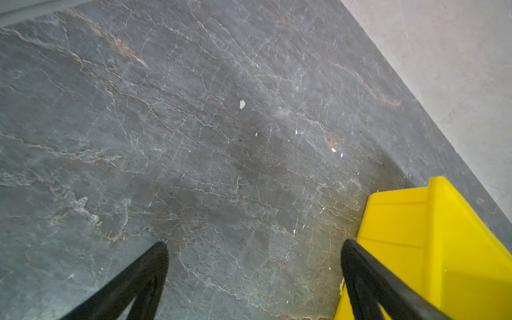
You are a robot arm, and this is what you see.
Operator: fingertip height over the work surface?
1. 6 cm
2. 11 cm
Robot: 1. 6 cm
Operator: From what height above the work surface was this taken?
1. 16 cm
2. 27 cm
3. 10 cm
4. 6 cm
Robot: 1. 16 cm
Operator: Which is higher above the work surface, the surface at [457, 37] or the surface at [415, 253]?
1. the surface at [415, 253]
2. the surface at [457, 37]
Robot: 2. the surface at [457, 37]
